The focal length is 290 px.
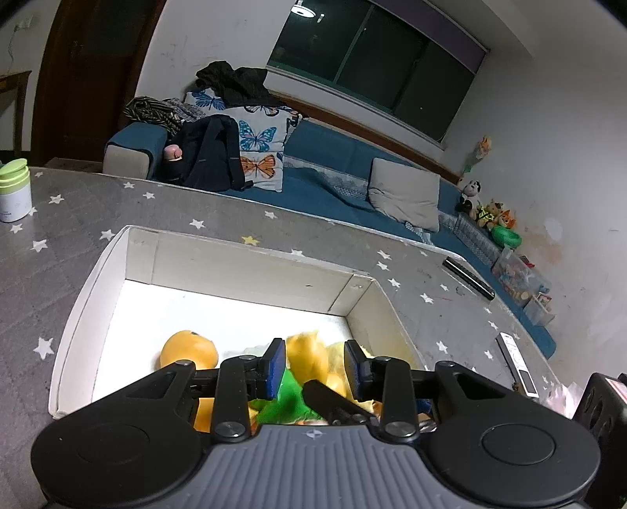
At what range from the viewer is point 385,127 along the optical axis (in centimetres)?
236.7

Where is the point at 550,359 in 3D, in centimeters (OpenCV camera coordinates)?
(169.8, 60.1, 153.2)

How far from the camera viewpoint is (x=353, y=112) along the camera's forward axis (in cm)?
222.0

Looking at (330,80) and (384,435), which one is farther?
(330,80)

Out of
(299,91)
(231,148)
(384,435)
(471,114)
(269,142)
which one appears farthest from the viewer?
(471,114)

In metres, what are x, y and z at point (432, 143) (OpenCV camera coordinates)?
(1.213, -1.379, 2.625)

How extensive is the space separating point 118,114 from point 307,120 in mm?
1360

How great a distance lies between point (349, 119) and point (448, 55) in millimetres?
1450

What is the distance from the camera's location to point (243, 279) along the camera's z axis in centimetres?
30.3

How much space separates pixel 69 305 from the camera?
211 millimetres

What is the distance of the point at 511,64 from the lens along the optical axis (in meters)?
1.82

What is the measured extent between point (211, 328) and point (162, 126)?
1.27 meters

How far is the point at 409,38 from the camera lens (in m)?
1.99

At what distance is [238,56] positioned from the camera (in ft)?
4.51

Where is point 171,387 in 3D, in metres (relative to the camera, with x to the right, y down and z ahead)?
(-0.043, 0.033, 0.074)

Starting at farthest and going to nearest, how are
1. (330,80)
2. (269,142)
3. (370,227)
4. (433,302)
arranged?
(330,80), (370,227), (269,142), (433,302)

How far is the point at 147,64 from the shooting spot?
1.22 meters

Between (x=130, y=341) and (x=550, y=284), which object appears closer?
(x=130, y=341)

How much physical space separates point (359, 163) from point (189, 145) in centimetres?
126.0

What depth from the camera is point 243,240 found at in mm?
423

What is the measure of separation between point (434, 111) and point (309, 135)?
1.74 metres

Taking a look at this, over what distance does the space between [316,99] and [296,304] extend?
89.74 inches

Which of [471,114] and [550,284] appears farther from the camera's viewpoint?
[471,114]
